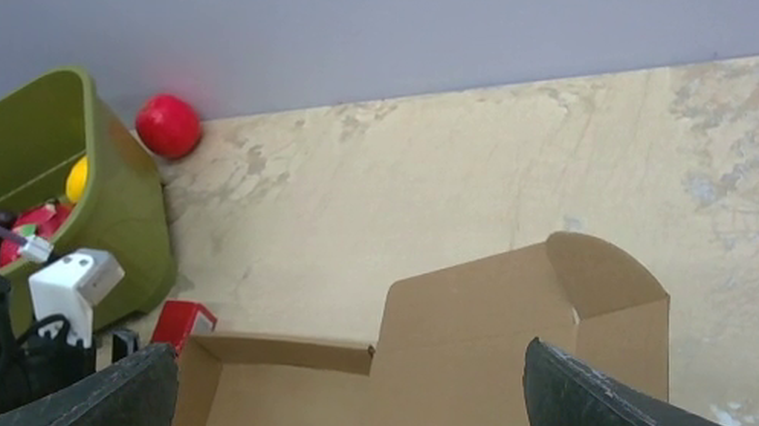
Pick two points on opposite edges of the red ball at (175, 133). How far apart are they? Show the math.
Physical size ~ 7.6 cm
Endpoints: (146, 104), (191, 149)
Size in pixels = sqrt((191 - 146)**2 + (149 - 104)**2) = 64 px
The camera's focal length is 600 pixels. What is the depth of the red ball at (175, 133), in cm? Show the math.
Depth = focal length * physical size / size in pixels = 600 * 7.6 / 64 = 71.2 cm
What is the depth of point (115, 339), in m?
0.483
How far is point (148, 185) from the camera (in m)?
0.672
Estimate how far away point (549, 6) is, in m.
0.557
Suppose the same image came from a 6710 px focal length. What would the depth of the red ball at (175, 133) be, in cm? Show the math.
Depth = focal length * physical size / size in pixels = 6710 * 7.6 / 64 = 796.8 cm
